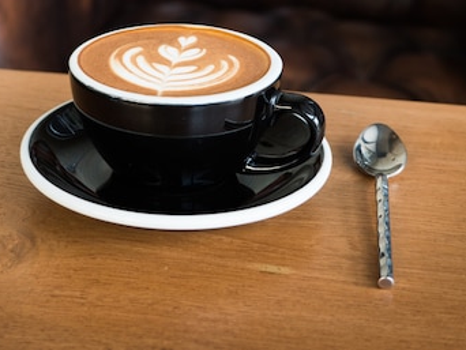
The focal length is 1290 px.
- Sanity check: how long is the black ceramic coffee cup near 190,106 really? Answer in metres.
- I'd say 0.125 m.
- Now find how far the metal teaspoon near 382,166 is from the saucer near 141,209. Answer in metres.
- I'd say 0.139 m.
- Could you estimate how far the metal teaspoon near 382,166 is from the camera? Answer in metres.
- About 0.664 m from the camera.
